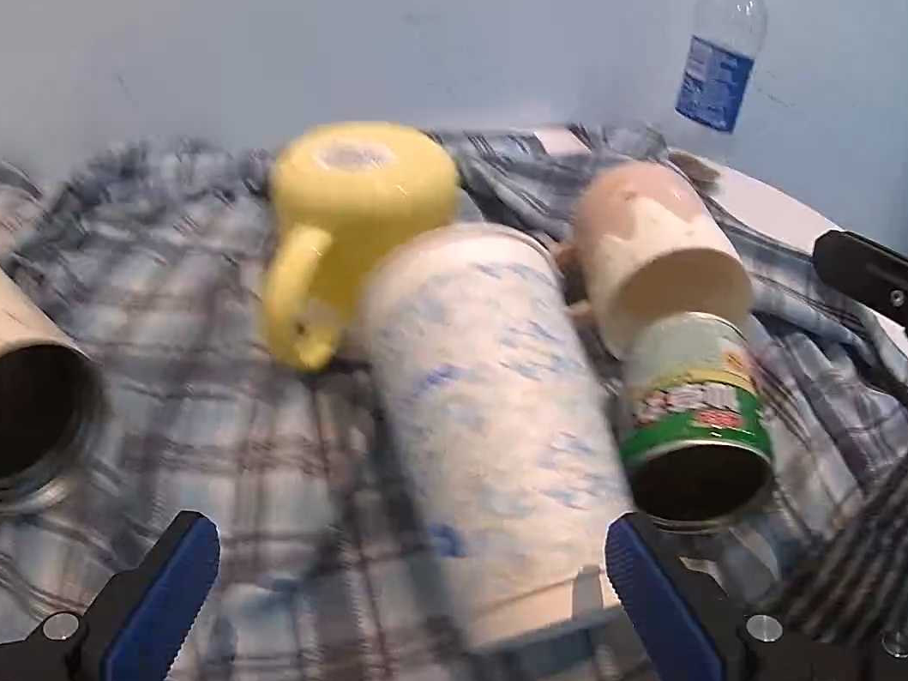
[request] From the camera's angle, does the yellow mug head right if it's pushed away from the blue-patterned paper cup?
[reply] no
[request] If the picture were rotated 90 degrees to the left, would the blue-patterned paper cup sit below or above the yellow mug?
[reply] above
